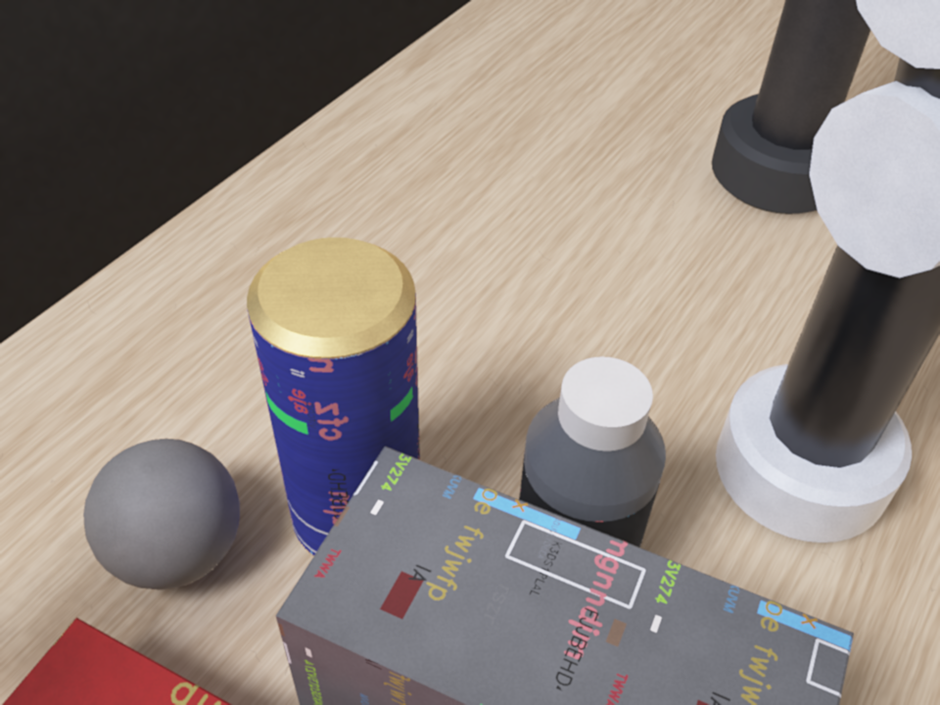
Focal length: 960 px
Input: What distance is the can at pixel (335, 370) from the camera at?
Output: I'd estimate 292 millimeters.
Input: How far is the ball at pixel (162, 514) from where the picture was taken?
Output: Depth: 341 millimeters.
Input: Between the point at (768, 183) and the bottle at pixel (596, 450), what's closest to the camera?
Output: It's the bottle at pixel (596, 450).
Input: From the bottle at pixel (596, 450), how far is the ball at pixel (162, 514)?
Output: About 154 millimeters.
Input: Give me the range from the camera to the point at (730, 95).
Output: 617 millimeters.
